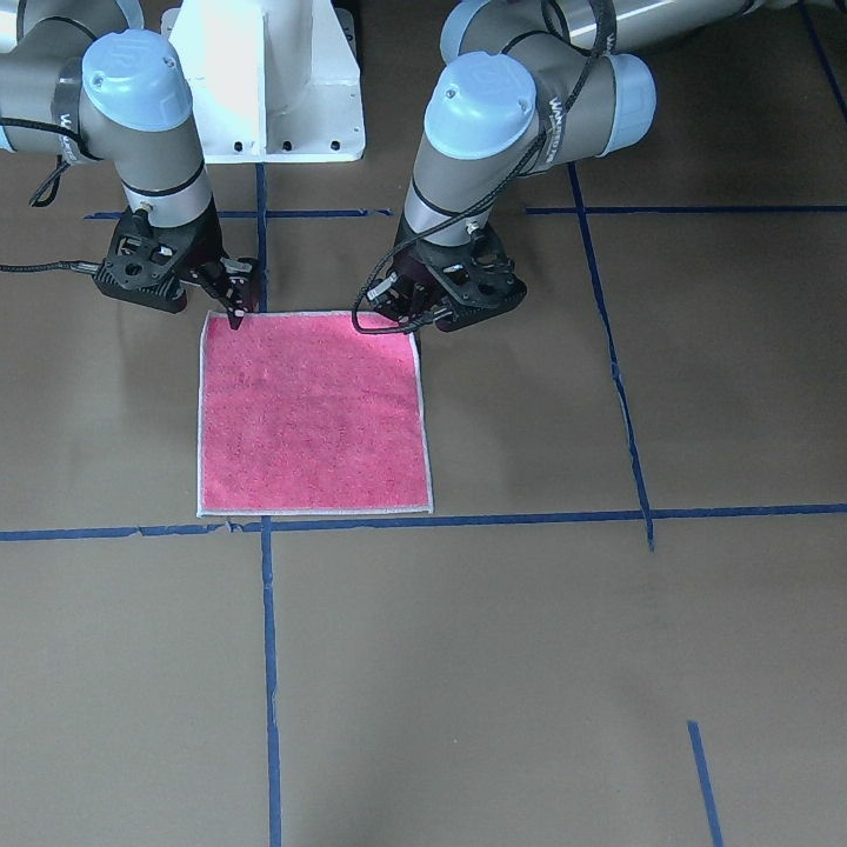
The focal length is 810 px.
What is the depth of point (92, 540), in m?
0.820
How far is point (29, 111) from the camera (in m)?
0.640
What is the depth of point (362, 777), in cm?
74.6
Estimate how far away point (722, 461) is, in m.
0.884
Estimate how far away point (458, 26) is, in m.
0.750
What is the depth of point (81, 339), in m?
0.918
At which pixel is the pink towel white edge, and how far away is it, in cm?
(302, 413), 89.3 cm
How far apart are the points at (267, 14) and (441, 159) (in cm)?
40.2
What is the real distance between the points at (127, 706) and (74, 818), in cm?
10.2
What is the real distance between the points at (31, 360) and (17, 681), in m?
0.344
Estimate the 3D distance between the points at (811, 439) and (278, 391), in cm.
59.6
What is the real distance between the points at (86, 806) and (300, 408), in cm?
43.9
